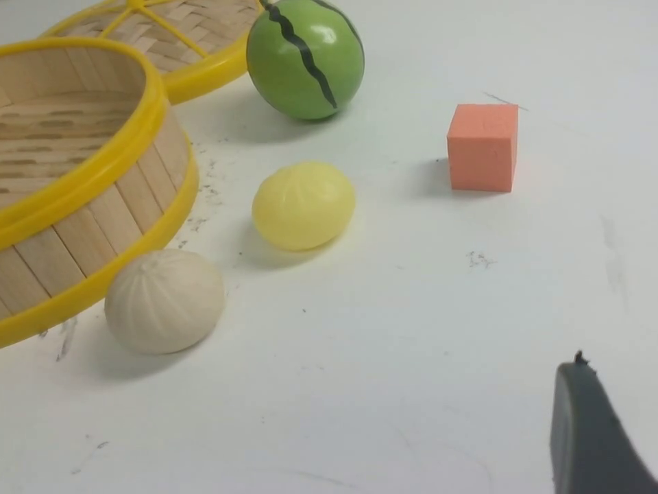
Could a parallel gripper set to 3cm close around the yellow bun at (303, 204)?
no
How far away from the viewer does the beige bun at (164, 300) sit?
27.1cm
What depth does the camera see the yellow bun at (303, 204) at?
30.5cm
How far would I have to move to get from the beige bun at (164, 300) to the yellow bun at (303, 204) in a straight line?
7.9cm
